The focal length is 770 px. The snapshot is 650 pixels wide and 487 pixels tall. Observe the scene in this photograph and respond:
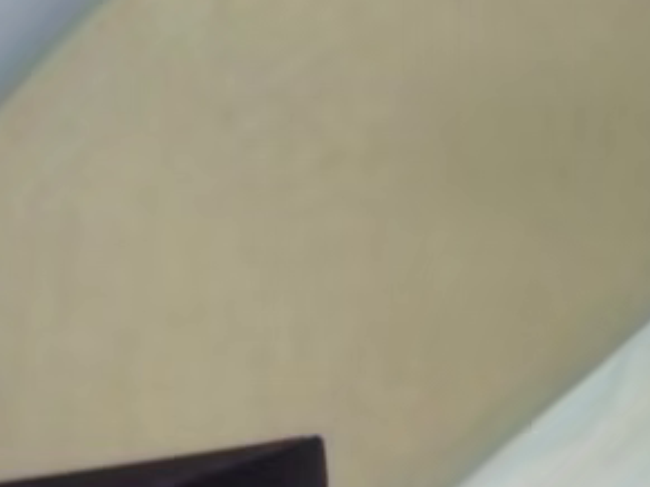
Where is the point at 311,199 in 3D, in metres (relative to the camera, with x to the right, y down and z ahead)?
(-0.006, -0.018, 0.327)

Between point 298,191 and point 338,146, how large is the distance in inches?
1.00

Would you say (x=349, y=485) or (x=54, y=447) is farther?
(x=54, y=447)

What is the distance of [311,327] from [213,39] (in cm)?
16.3

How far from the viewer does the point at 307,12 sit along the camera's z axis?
360 millimetres

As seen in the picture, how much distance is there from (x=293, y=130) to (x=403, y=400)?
0.130 meters

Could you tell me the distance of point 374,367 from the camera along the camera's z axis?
0.962ft

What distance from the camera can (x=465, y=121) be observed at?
1.003 ft

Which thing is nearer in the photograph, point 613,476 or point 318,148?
point 613,476

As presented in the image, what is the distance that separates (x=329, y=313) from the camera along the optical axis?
30.8 cm

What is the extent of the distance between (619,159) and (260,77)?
17.3 centimetres

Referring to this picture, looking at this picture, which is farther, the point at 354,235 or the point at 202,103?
the point at 202,103

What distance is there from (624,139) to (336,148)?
121mm

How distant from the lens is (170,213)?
360mm

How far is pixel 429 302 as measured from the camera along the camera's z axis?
0.290m

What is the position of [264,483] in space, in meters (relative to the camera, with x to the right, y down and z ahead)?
(-0.009, 0.030, 0.094)

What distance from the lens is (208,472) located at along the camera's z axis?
82 mm

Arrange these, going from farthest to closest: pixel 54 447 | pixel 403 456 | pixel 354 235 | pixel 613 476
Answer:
1. pixel 54 447
2. pixel 354 235
3. pixel 403 456
4. pixel 613 476

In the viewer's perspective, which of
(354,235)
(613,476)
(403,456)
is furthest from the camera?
(354,235)

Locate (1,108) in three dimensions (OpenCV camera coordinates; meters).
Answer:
(-0.208, -0.082, 0.452)

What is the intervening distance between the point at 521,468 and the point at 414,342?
62mm

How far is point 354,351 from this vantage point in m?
0.298

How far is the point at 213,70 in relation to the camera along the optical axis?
375 millimetres
